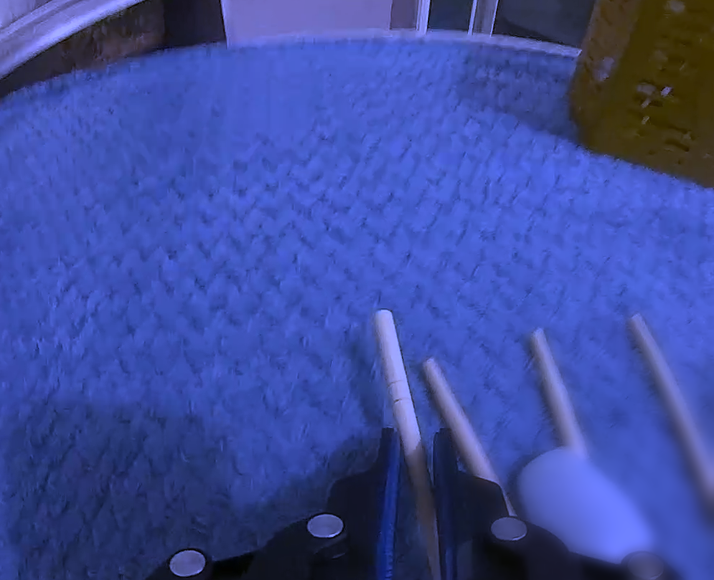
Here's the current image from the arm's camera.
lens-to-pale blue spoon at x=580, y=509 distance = 4.2 in
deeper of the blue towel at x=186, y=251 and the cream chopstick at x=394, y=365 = the blue towel
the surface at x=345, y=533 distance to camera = 2.7 in
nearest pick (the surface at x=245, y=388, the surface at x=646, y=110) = the surface at x=245, y=388
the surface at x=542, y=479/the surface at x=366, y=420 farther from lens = the surface at x=366, y=420
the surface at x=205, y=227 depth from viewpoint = 7.6 in
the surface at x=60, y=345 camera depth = 6.2 in
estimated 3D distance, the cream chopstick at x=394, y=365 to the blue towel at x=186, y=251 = 4.2 in
